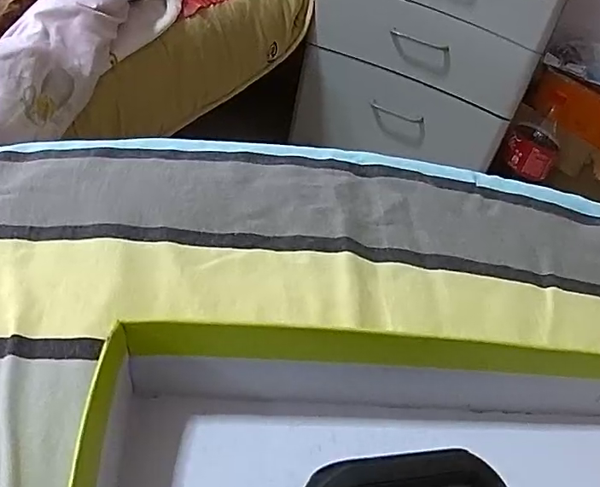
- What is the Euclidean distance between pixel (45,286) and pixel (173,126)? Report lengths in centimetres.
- Roughly 58.5 cm in a straight line.
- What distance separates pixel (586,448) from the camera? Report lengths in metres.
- Somewhere near 0.149 m.
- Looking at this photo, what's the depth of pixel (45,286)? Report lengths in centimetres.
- It's about 16.3 cm away.
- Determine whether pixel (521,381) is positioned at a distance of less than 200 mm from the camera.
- Yes
